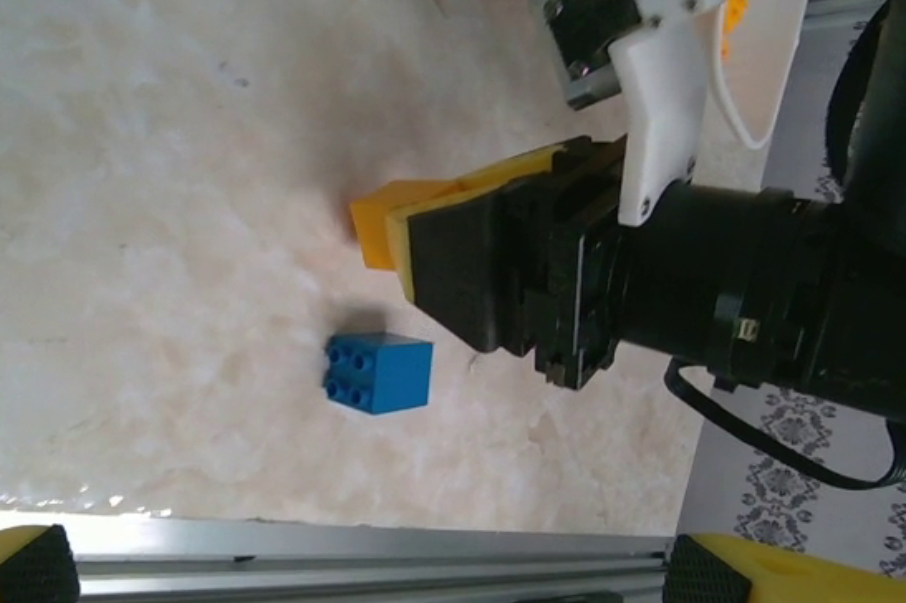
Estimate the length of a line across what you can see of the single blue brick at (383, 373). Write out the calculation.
Actual span ≈ 5.0 cm
Endpoints: (326, 368), (430, 378)
Span in pixels = sqrt((430 - 326)^2 + (378 - 368)^2) = 104 px
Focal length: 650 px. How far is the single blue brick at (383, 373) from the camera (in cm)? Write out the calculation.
Depth = focal length * actual span / span in pixels = 650 * 5.0 / 104 = 31.2 cm
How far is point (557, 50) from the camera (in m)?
0.185
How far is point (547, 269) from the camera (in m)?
0.203
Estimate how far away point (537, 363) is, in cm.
22.3
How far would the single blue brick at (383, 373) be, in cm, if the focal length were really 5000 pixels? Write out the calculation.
Depth = focal length * actual span / span in pixels = 5000 * 5.0 / 104 = 240.4 cm
